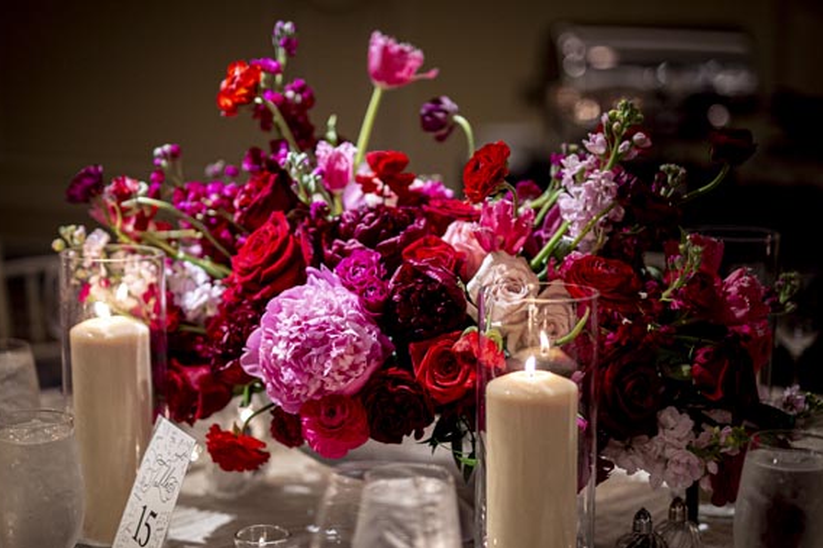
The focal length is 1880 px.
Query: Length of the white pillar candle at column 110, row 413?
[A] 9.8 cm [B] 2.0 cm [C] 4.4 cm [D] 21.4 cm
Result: [D] 21.4 cm
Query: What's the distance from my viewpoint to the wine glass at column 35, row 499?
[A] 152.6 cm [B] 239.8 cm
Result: [A] 152.6 cm
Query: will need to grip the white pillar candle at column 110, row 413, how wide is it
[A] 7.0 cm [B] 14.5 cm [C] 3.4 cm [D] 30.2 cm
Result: [A] 7.0 cm
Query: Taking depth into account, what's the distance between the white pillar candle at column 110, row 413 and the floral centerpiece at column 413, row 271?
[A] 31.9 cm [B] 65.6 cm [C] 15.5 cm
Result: [A] 31.9 cm
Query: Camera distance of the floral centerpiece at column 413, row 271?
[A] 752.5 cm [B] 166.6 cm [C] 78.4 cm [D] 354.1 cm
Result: [B] 166.6 cm
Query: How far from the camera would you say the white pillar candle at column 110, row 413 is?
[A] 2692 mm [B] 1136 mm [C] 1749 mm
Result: [C] 1749 mm
